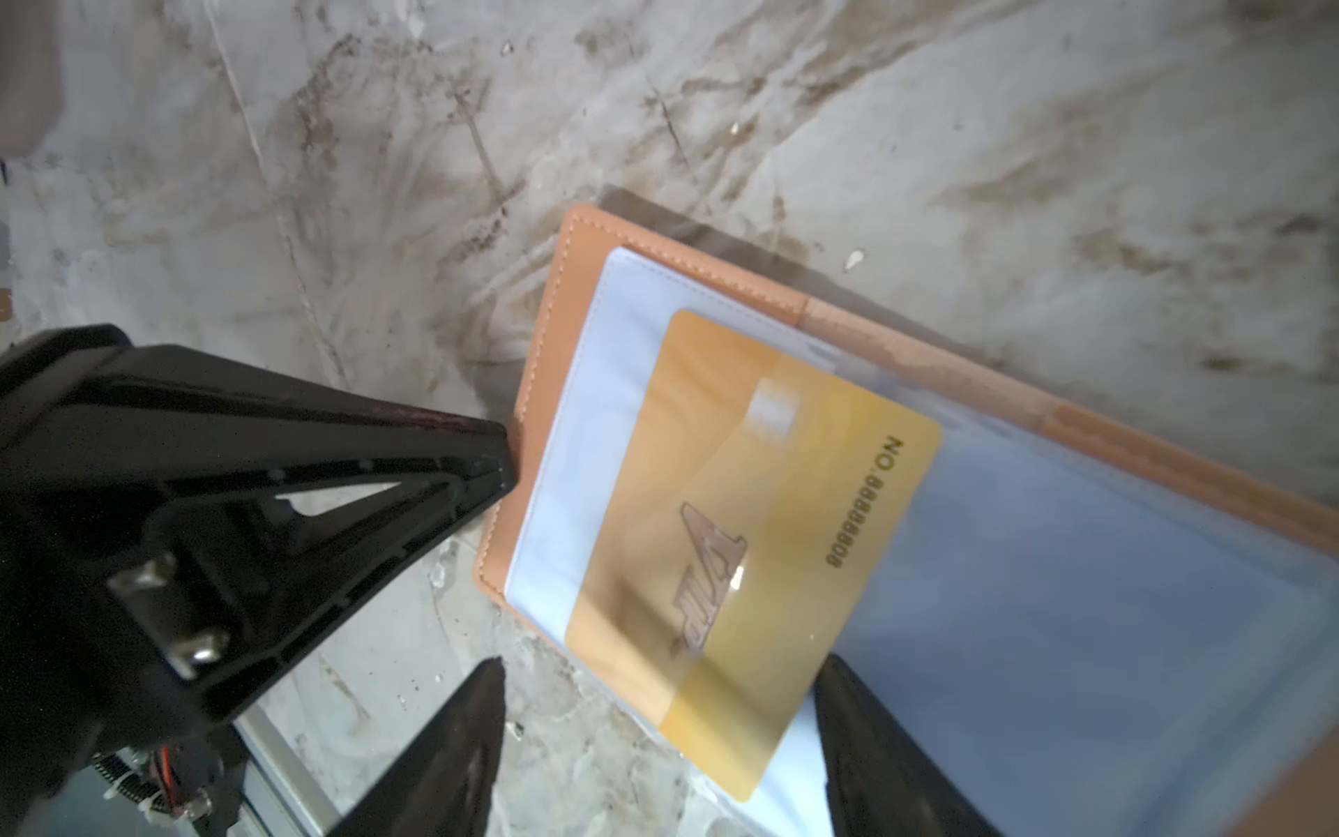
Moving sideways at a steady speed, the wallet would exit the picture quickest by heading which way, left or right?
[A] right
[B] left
[A] right
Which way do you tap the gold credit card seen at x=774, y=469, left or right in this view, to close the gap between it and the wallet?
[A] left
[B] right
[B] right
